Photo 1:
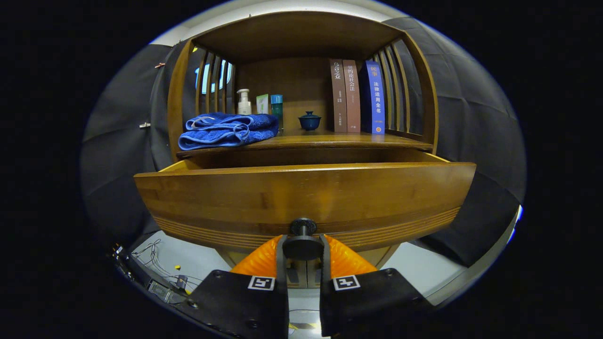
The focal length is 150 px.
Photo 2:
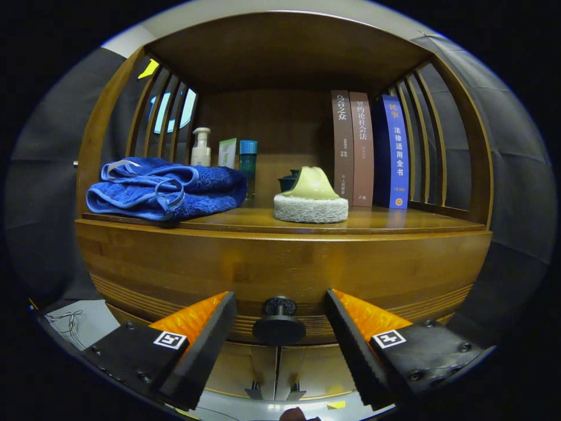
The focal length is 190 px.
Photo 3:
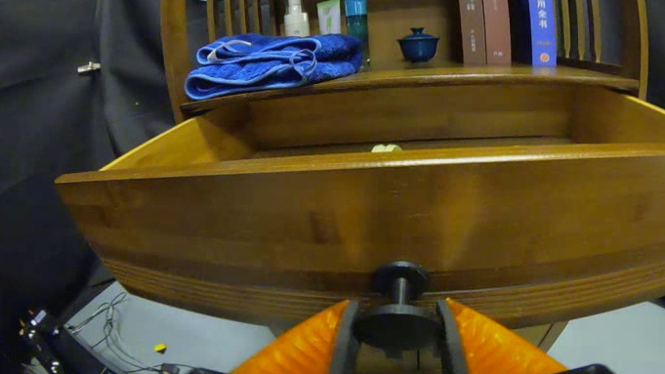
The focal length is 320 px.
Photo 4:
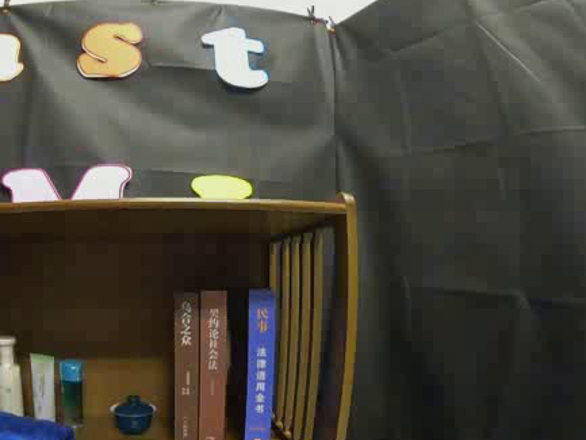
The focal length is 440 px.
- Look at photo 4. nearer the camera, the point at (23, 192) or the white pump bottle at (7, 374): The white pump bottle at (7, 374)
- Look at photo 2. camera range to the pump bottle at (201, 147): 37.3cm
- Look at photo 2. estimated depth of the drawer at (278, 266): 13.0cm
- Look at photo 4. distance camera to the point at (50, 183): 106.4cm
